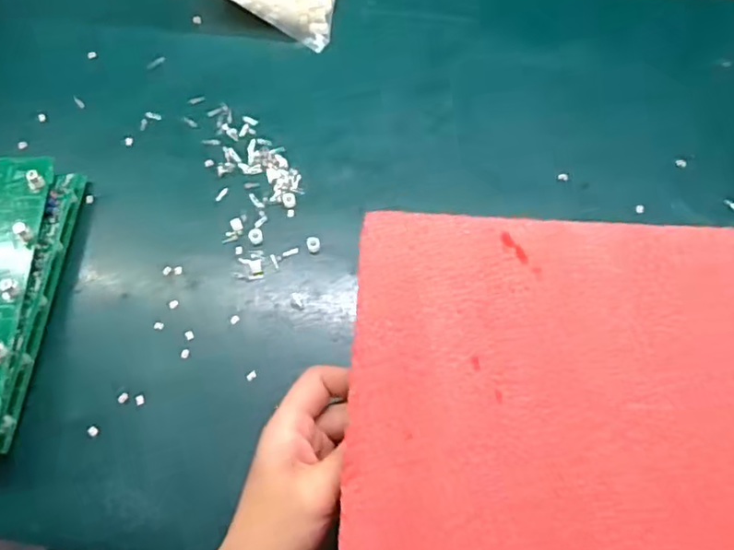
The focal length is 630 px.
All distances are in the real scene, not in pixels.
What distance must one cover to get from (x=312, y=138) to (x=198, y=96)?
115 millimetres

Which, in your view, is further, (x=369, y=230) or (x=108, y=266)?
(x=108, y=266)

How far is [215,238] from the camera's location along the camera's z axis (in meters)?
0.498

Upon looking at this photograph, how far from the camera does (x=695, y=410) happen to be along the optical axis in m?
0.315

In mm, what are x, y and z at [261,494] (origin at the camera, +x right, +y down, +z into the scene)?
(-53, 110, 314)

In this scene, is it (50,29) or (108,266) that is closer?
(108,266)

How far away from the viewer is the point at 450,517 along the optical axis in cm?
29.6

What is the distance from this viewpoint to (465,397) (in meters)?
0.308

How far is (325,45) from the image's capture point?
22.99 inches

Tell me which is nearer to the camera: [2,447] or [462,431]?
[462,431]

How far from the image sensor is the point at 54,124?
1.805ft

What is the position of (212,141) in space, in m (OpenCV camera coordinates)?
(-0.133, -0.114, 0.540)

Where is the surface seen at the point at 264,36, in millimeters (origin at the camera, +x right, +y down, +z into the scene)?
(-98, -225, 599)

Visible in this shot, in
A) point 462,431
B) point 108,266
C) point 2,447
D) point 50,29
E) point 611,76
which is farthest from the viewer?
point 50,29

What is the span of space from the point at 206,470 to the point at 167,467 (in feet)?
0.088

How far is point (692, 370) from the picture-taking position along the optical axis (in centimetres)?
32.0

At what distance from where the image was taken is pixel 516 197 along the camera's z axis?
20.61 inches

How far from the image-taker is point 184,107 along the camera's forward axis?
557 millimetres

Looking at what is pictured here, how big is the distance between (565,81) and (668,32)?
0.378 feet

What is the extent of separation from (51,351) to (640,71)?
52.6 centimetres

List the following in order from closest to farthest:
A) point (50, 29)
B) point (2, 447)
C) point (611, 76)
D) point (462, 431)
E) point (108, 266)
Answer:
point (462, 431) < point (2, 447) < point (108, 266) < point (611, 76) < point (50, 29)

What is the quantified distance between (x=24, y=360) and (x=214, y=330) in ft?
0.442

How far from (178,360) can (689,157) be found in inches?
17.35
